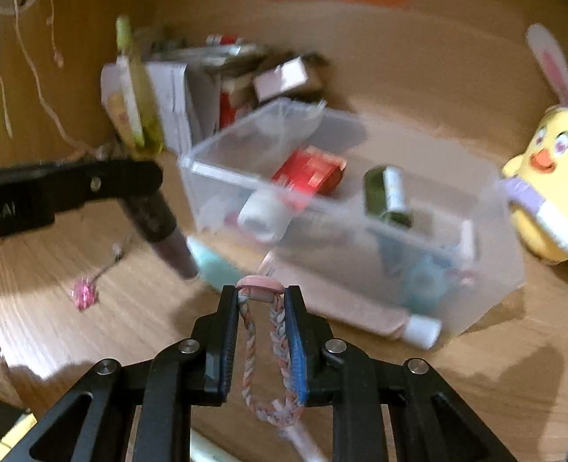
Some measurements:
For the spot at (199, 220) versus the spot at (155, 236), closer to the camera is the spot at (155, 236).
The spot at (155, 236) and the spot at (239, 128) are 6 inches apart.
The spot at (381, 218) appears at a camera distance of 8 inches.
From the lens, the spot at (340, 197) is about 11 inches away.
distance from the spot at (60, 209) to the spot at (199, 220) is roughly 7 inches
